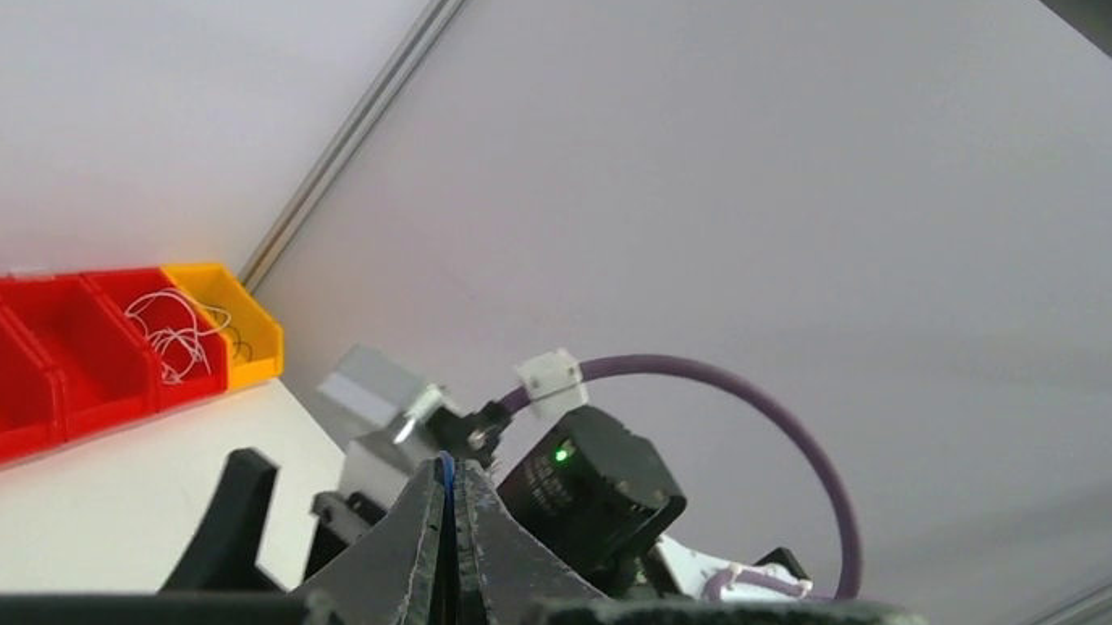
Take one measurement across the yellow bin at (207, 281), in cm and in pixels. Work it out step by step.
Physical size ≈ 18.9 cm
Edges: (201, 263), (267, 378)
Size in pixels = sqrt((267 - 201)^2 + (378 - 263)^2) = 133 px
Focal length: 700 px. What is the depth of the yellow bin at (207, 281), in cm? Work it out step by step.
Depth = focal length * physical size / size in pixels = 700 * 18.9 / 133 = 99.5 cm
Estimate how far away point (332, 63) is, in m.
0.851
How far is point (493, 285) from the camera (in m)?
0.943
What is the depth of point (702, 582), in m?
0.356
